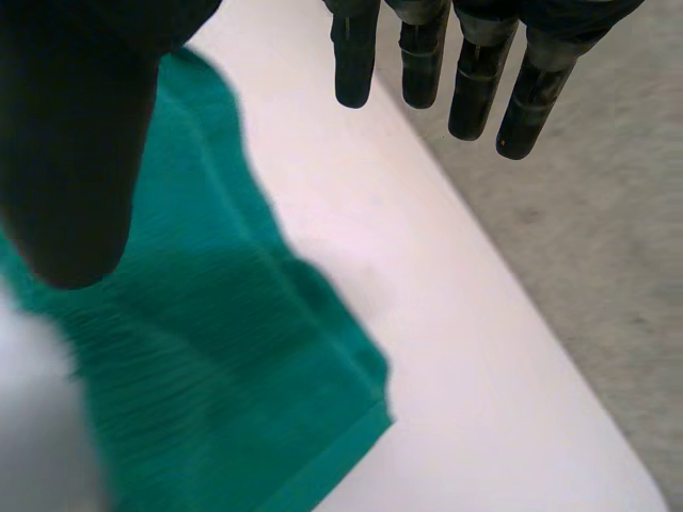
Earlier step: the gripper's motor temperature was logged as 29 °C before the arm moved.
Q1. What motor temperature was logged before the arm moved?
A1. The logged motor temperature was 29 °C.

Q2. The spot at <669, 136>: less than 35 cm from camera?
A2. no

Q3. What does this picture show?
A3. A robot's black fingers are held above a white surface with a green cloth on it, and a grey floor is visible beyond the edge.

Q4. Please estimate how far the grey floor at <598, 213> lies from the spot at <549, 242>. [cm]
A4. About 7.5 cm.

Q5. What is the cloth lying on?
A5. The cloth is lying on a white surface.

